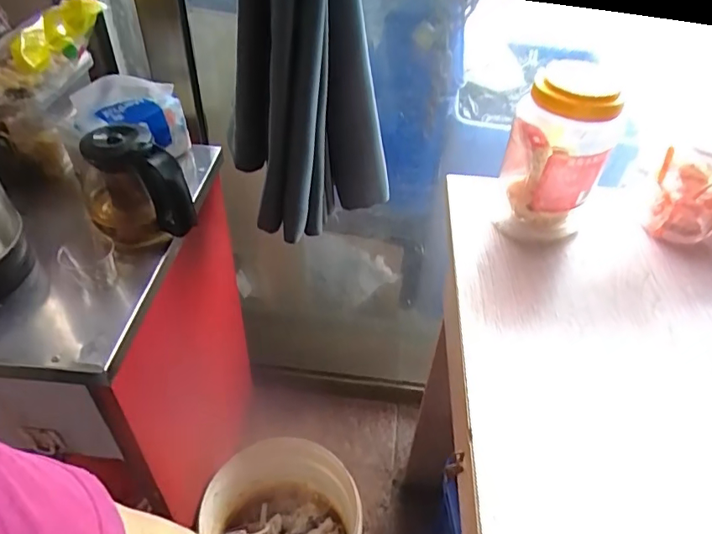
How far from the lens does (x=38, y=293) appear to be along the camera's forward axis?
1.958 feet

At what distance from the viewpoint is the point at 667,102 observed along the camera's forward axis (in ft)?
3.500

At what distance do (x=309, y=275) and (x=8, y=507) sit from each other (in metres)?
1.173

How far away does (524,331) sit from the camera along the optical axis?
19.47 inches

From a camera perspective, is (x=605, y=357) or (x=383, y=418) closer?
(x=605, y=357)

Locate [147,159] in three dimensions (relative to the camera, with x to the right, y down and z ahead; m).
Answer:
(-0.231, -0.120, 0.580)

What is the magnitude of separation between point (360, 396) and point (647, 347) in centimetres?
90.9

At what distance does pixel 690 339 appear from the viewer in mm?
491

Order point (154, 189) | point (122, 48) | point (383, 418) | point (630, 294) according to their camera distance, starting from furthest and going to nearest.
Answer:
point (383, 418) → point (122, 48) → point (154, 189) → point (630, 294)

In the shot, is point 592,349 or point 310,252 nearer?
point 592,349

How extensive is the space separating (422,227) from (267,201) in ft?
2.006

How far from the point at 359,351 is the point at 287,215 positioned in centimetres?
90.1

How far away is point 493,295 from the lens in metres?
0.516

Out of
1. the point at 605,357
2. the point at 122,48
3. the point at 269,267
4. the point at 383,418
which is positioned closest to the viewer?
the point at 605,357

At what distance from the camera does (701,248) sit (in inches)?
23.40

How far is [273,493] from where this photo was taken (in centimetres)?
102.3

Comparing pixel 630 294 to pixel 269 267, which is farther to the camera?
pixel 269 267

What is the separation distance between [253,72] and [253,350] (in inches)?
45.07

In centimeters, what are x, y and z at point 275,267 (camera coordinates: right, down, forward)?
(-21.8, 0.1, 142.1)

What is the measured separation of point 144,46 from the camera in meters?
0.866

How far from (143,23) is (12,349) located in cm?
52.5

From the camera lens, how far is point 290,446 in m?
0.909

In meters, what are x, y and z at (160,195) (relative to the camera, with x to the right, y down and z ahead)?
(-0.225, -0.083, 0.604)
